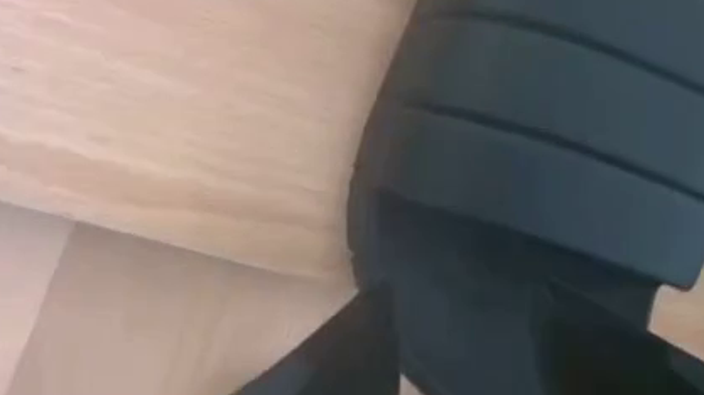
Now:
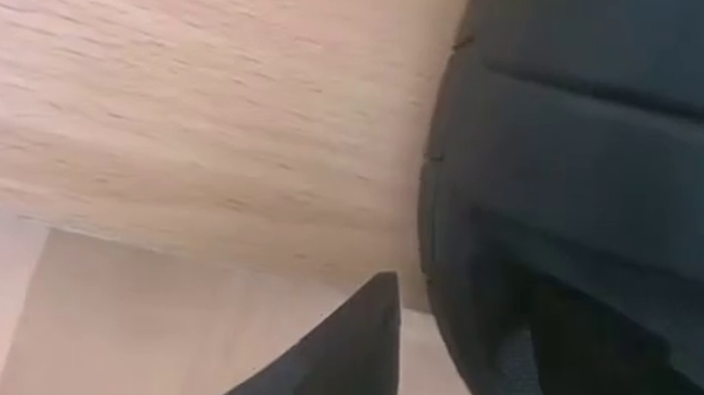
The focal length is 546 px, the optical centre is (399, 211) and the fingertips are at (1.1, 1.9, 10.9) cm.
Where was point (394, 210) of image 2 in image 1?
[330, 213]
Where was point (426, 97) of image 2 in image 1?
[354, 135]
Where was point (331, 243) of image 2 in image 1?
[285, 237]
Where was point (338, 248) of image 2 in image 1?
[290, 242]
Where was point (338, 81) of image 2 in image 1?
[290, 123]
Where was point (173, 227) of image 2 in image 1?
[167, 223]
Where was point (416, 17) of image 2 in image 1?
[348, 80]
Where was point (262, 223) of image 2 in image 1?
[232, 222]
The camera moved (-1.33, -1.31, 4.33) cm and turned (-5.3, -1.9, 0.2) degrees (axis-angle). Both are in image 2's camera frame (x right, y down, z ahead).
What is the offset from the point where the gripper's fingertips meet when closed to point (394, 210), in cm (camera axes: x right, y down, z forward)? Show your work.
Same point in image 1: (330, 213)
Lens distortion: small
Corrected for the turn = (330, 213) rotated by (5.3, 1.9, -0.2) degrees = (348, 163)
Disparity in y = 163 - 210 = -47 px
Pixels from centre = 163 - 211 = -48 px
Depth = (focal length × move down - pixels from centre × move ahead) / disparity = (546 × (-1.31) - (-48) × 4.33) / (-47) = (-715.26 - (-207.84)) / (-47) = -507.42 / (-47) = 10.8 cm
Right of the camera = (x - centre x) × depth / focal length = (394 - 399) × 10.8 / 546 = -0.1 cm
Down from the camera = (y - centre y) × depth / focal length = (210 - 211) × 10.8 / 546 = 0.0 cm
From the fingertips = (right, down, depth) - fingertips = (-0.1, 0.0, 10.8) - (1.1, 1.9, 10.9) = (-1.2, -1.9, -0.1) cm
Between the fingers? no
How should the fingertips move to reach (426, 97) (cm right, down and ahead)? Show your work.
Same point in image 1: (354, 135)
Lens distortion: small
Corrected for the turn = (354, 135) rotated by (5.3, 1.9, -0.2) degrees = (371, 83)
Disparity in x = 371 - 426 = -55 px
Pixels from centre = 371 - 399 = -28 px
Depth = (focal length × move right - pixels from centre × move ahead) / disparity = (546 × (-1.33) - (-28) × 4.33) / (-55) = (-726.18 - (-121.24)) / (-55) = -604.94 / (-55) = 11.0 cm
Right of the camera = (x - centre x) × depth / focal length = (426 - 399) × 11.0 / 546 = 0.5 cm
Down from the camera = (y - centre y) × depth / focal length = (97 - 211) × 11.0 / 546 = -2.3 cm
From the fingertips = (right, down, depth) - fingertips = (0.5, -2.3, 11.0) - (1.1, 1.9, 10.9) = (-0.6, -4.2, 0.1) cm
Between the fingers? no
